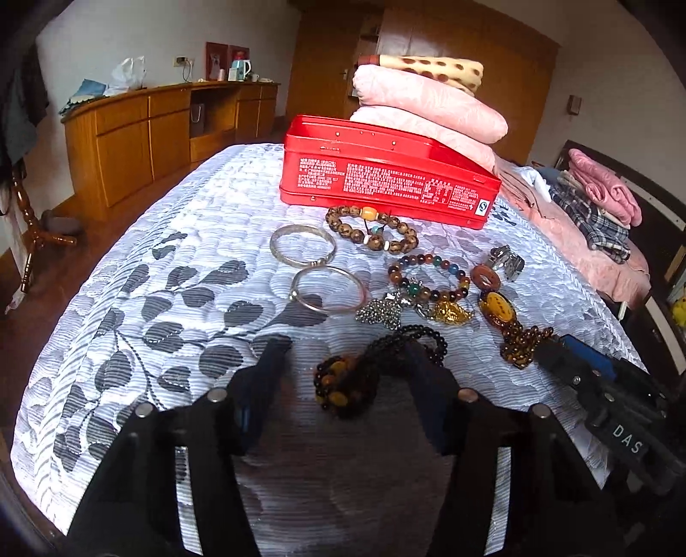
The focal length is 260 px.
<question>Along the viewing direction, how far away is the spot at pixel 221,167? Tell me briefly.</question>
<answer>The spot at pixel 221,167 lies at roughly 30.6 centimetres from the camera.</answer>
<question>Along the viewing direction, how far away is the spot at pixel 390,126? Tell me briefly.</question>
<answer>The spot at pixel 390,126 lies at roughly 89.5 centimetres from the camera.</answer>
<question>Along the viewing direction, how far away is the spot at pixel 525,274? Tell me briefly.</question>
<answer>The spot at pixel 525,274 lies at roughly 23.5 centimetres from the camera.</answer>
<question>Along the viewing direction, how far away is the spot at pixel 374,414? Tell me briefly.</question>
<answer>The spot at pixel 374,414 lies at roughly 10.8 centimetres from the camera.</answer>
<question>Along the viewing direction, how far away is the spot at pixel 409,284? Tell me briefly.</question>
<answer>The spot at pixel 409,284 lies at roughly 16.8 centimetres from the camera.</answer>
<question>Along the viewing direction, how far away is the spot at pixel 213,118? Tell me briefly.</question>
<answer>The spot at pixel 213,118 lies at roughly 177.5 centimetres from the camera.</answer>
